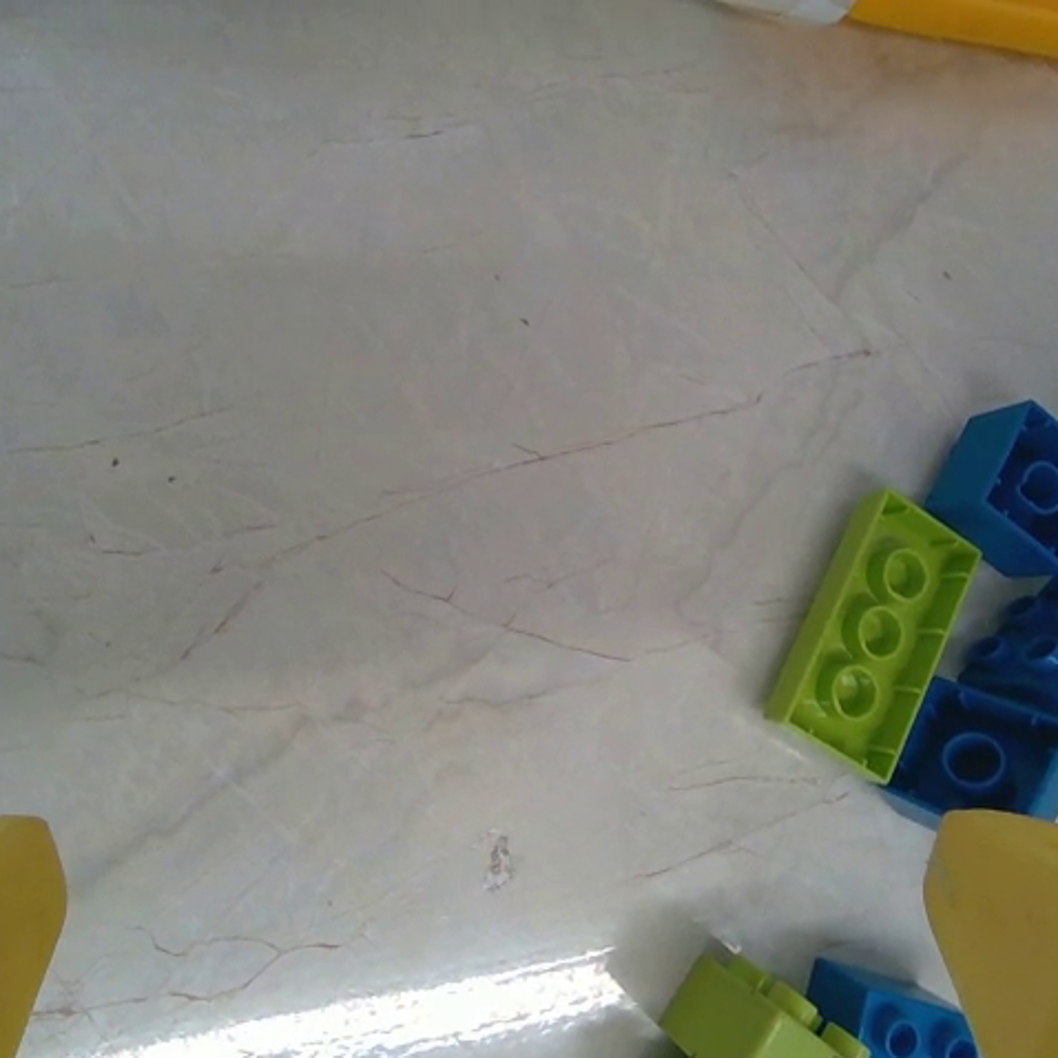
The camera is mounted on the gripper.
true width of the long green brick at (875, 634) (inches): 1.3
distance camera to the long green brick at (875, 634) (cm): 21.0
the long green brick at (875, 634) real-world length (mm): 61
